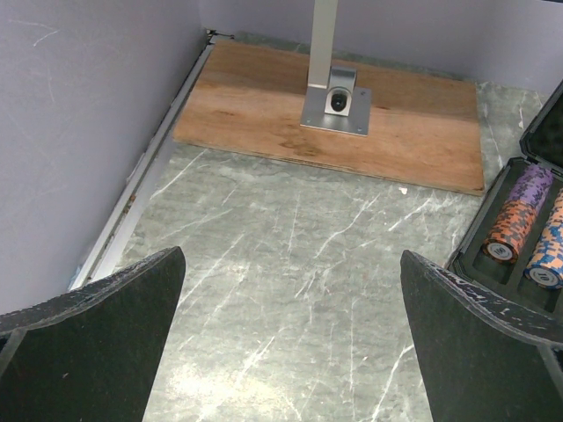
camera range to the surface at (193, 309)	428 mm.
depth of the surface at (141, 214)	499 mm.
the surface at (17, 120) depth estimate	359 mm.
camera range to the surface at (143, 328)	118 mm.
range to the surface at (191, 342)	410 mm.
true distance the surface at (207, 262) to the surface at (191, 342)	93 mm.
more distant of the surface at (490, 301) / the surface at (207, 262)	The surface at (207, 262).
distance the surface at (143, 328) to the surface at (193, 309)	324 mm.
